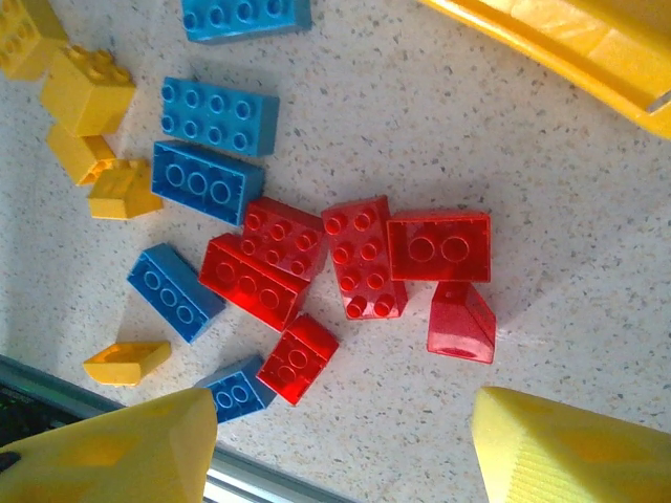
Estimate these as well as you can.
Pushing the red bricks @ 362,257 to the yellow bin @ 545,42 moves it, in depth from the camera, closer
Which way the yellow bin @ 545,42 moves to reach the red bricks @ 362,257, left or right in the image: left.
The direction the blue bricks @ 215,115 must move sideways to be horizontally centred in the image is right.
Pushing the yellow bin @ 545,42 to the blue bricks @ 215,115 moves it, in depth from the camera, farther
Sliding the yellow bin @ 545,42 over to the red bricks @ 362,257 would move it in the image in this vertical direction: down.
